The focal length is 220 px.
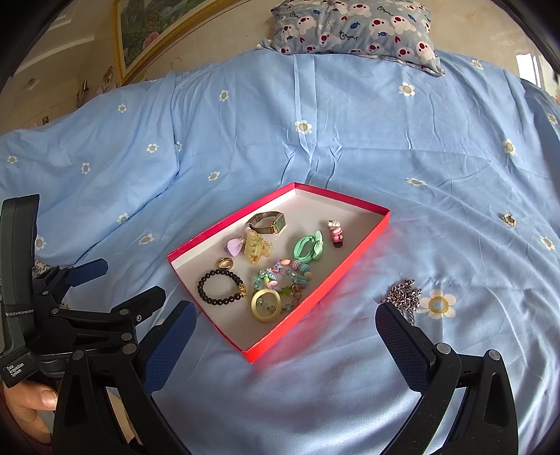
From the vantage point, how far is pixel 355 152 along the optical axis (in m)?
0.495

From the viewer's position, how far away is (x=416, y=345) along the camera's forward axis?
0.209 feet

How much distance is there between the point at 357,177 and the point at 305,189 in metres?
0.128

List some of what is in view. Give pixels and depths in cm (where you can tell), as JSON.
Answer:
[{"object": "patterned pillow", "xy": [354, 29]}, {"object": "lilac bow clip", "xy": [233, 245], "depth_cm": 30.3}, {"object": "dark bead bracelet", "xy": [221, 286]}, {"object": "gold watch", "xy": [268, 224], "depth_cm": 36.7}, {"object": "yellow ring bangle", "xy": [265, 305]}, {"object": "green hair tie", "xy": [310, 246]}]

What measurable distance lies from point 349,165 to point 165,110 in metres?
0.806

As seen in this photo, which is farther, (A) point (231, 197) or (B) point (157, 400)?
(A) point (231, 197)

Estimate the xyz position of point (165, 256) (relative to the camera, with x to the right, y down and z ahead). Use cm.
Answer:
(-22.5, 3.0, 36.2)

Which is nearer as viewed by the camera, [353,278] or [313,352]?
[313,352]

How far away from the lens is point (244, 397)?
14.6 cm

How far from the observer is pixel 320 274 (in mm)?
257

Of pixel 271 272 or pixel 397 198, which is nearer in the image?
pixel 271 272

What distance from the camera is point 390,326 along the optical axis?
0.280 feet

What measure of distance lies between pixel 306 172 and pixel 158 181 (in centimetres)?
55.5

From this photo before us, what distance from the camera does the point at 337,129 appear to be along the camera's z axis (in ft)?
1.671

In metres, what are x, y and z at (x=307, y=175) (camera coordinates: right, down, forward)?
(0.059, -0.164, 0.525)

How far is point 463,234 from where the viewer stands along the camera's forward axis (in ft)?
0.769

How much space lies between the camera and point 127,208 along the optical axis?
1.917ft

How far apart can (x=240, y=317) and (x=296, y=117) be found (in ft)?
1.732
